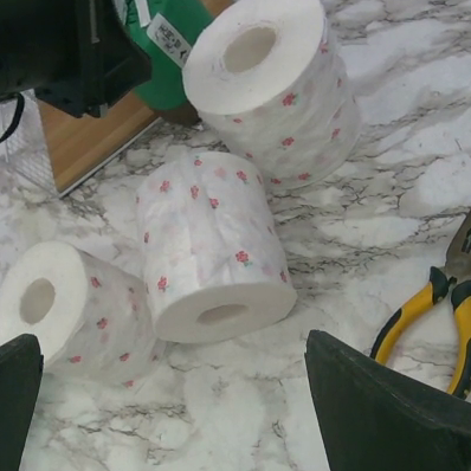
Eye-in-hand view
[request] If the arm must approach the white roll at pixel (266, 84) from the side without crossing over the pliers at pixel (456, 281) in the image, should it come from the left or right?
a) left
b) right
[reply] a
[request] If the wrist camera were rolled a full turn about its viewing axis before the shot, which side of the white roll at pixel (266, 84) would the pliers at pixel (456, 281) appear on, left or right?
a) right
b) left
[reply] a
